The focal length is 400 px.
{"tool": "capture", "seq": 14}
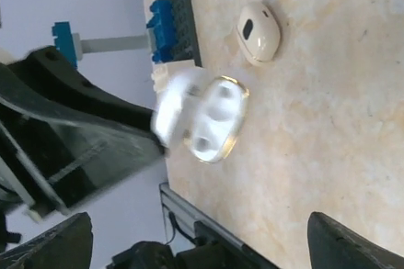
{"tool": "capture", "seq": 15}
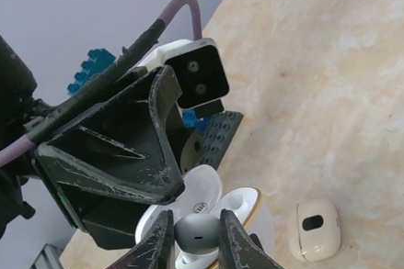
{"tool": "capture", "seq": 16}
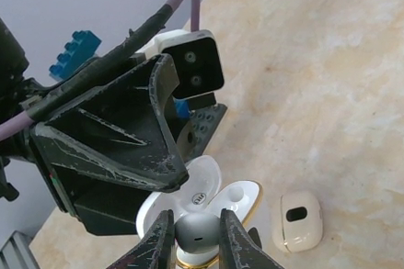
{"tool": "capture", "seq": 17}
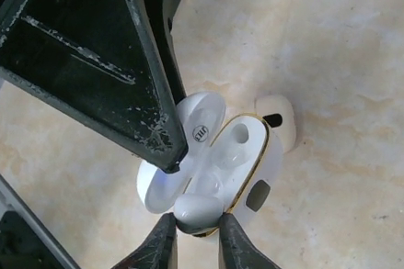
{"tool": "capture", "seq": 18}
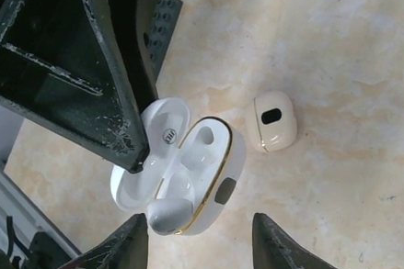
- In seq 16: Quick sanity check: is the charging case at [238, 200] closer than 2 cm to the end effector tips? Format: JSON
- {"result": false}
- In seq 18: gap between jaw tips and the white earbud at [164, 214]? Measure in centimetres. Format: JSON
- {"result_cm": 1.9}
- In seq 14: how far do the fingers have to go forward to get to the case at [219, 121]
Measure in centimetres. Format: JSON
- {"result_cm": 7.3}
